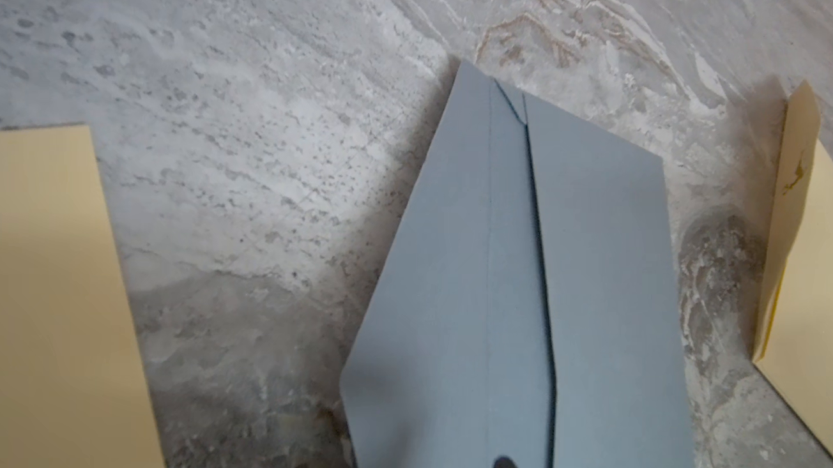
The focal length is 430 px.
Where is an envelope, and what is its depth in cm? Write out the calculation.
Position in the image: (807, 303)
Edge pixels: (804, 422), (805, 82)
Apparent size = sqrt((805 - 804)^2 + (422 - 82)^2) = 340 px
Actual size ≈ 20.7 cm
Distance from the camera = focal length * actual size / apparent size = 430 * 20.7 / 340 = 26.2 cm
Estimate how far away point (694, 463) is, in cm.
17.9
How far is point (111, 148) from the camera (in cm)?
10.1
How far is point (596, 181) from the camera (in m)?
0.184
